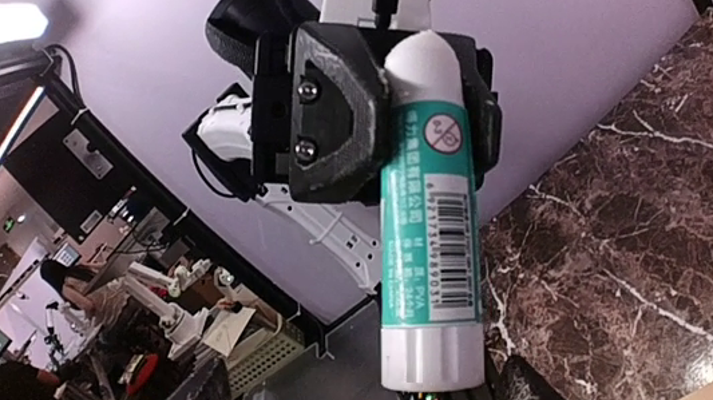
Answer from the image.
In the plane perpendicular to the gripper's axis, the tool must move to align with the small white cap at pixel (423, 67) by 1 centimeter right and 6 centimeters up.
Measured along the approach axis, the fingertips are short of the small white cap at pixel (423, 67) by 5 centimeters.
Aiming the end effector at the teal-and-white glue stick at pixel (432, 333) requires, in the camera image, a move up.
